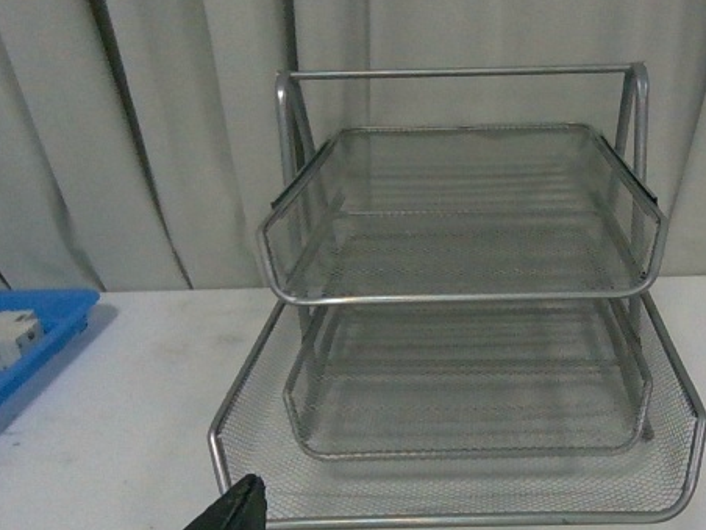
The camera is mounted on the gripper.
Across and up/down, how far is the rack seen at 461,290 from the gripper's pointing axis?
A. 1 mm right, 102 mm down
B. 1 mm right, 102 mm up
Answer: A. 1 mm right, 102 mm down
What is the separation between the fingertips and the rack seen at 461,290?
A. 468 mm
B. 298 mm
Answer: B. 298 mm
